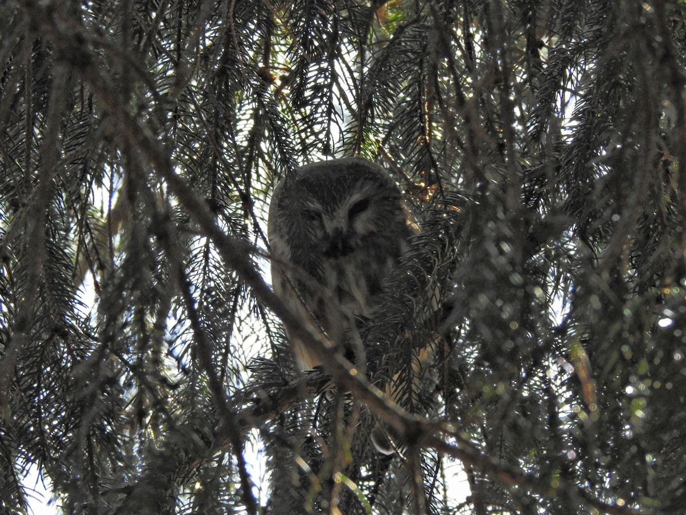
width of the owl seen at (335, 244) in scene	0.078m.
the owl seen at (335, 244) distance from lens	0.646m.
